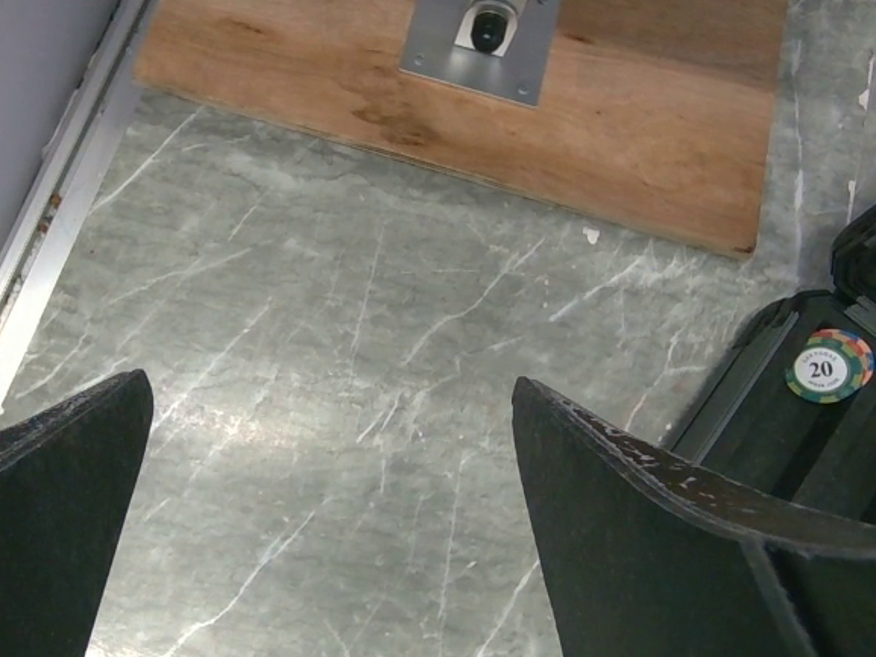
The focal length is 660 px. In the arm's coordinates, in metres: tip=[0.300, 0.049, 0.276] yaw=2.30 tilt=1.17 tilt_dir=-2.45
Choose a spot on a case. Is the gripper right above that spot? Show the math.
Case: pixel (850, 457)
Going straight down, the gripper lands at: (302, 459)
Offset right in the picture ≈ 0.323 m
Offset up in the picture ≈ 0.005 m
Picture right, in the arm's axes = (cos(yaw), sin(yaw)) = (cos(2.30), sin(2.30)) = (-0.666, 0.746)
Picture up, in the arm's axes = (-sin(yaw), cos(yaw)) = (-0.746, -0.666)
Move = offset right × picture right + offset up × picture up = 0.323 × (-0.666, 0.746) + 0.005 × (-0.746, -0.666) = (-0.219, 0.238) m
New position = tip + move = (0.300, 0.049) + (-0.219, 0.238) = (0.081, 0.287) m
Distance to move = √((-0.219)² + 0.238²) = 0.323 m
Lined up (within 0.02 m)? 0.323 ≥ 0.02, so no
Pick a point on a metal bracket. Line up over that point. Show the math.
Metal bracket: pixel (483, 22)
Going straight down, the gripper lands at: (302, 459)
Offset right in the picture ≈ 0.103 m
Offset up in the picture ≈ 0.270 m
Picture right, in the arm's axes = (cos(yaw), sin(yaw)) = (cos(2.30), sin(2.30)) = (-0.666, 0.746)
Picture up, in the arm's axes = (-sin(yaw), cos(yaw)) = (-0.746, -0.666)
Move = offset right × picture right + offset up × picture up = 0.103 × (-0.666, 0.746) + 0.270 × (-0.746, -0.666) = (-0.270, -0.103) m
New position = tip + move = (0.300, 0.049) + (-0.270, -0.103) = (0.030, -0.054) m
Distance to move = √((-0.270)² + (-0.103)²) = 0.289 m
Lined up to begin with (within 0.02 m)? 0.289 ≥ 0.02, so no
